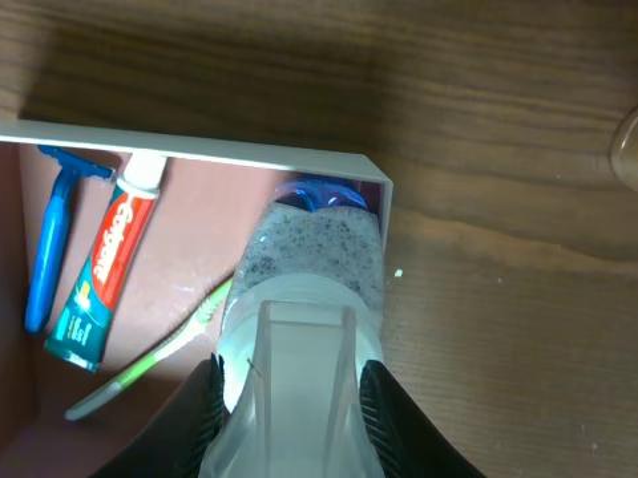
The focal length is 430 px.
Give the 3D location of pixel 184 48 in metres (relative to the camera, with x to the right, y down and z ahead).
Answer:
(-0.067, -0.095, 0.210)

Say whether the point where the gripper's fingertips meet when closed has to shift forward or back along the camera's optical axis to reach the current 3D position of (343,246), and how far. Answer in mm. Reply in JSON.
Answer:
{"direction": "forward", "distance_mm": 40}

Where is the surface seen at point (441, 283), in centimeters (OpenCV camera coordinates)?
(6.8, 2.5, 24.4)

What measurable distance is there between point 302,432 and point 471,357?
8.11 inches

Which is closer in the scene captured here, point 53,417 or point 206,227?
point 206,227

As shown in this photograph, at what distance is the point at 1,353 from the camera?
226mm

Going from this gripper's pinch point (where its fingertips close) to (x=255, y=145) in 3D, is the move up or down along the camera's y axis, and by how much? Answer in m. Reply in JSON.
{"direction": "up", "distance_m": 0.082}

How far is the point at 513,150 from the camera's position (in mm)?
224

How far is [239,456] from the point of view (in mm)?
72

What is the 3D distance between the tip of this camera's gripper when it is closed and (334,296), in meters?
0.032

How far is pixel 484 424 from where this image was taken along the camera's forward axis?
0.269m

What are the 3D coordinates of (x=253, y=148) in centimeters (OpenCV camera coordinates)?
(-3.1, -4.3, 20.2)

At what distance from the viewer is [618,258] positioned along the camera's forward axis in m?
0.239

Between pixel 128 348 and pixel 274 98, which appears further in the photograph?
pixel 128 348

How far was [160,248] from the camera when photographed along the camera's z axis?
23.6 cm

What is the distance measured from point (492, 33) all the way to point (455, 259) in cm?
11.4

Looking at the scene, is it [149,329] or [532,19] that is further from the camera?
[149,329]

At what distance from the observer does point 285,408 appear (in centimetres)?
7.7

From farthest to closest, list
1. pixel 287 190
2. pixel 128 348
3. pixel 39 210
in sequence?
pixel 128 348, pixel 39 210, pixel 287 190

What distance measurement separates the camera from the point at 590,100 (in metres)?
0.217

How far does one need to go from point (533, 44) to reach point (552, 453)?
23.8 cm

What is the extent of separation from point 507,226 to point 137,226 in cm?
19.4

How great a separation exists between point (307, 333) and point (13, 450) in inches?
9.93

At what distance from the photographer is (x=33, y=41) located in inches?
8.19

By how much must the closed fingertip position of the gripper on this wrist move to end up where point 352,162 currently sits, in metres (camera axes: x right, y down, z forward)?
(0.020, -0.067, 0.091)

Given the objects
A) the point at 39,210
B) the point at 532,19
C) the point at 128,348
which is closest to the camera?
the point at 532,19

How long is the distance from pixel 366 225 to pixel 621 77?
16.2cm
